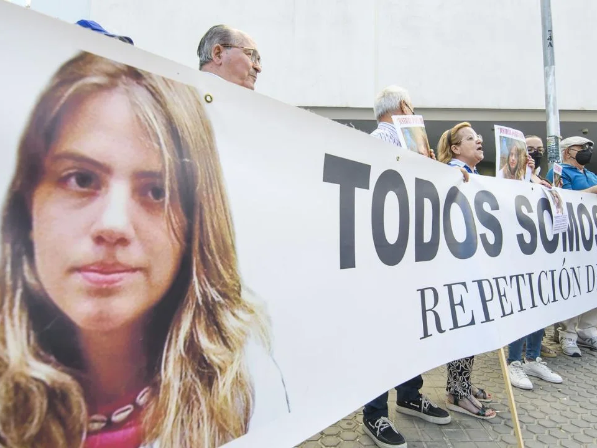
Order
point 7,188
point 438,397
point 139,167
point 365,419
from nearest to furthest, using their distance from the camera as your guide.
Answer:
point 7,188 < point 139,167 < point 365,419 < point 438,397

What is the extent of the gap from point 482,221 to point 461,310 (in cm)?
52

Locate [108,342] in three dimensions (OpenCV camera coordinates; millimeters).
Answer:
(-403, 254, 873)

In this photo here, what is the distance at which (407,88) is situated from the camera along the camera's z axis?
23.4 ft

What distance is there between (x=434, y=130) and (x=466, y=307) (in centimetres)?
730

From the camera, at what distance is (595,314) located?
10.9ft

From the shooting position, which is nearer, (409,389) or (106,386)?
(106,386)

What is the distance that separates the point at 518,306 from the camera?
2.01m

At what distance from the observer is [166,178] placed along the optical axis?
37.5 inches

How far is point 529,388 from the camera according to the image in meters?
2.59

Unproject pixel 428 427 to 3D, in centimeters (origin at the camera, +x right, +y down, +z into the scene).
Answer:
(75, 116, 213)

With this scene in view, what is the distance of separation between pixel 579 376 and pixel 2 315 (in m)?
3.56

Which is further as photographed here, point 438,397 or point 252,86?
point 438,397

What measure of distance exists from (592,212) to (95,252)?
3517 millimetres

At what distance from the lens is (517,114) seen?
23.5 ft

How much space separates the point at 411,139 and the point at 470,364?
56.9 inches

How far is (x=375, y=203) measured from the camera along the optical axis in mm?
1478

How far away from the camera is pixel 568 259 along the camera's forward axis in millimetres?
2499

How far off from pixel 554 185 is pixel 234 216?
2928mm

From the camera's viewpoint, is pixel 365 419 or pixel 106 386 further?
pixel 365 419

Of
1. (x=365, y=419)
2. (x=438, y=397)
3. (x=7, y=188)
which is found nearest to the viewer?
(x=7, y=188)

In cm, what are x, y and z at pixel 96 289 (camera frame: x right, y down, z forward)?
(-42, 14, 87)

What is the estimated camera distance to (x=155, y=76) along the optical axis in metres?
0.96
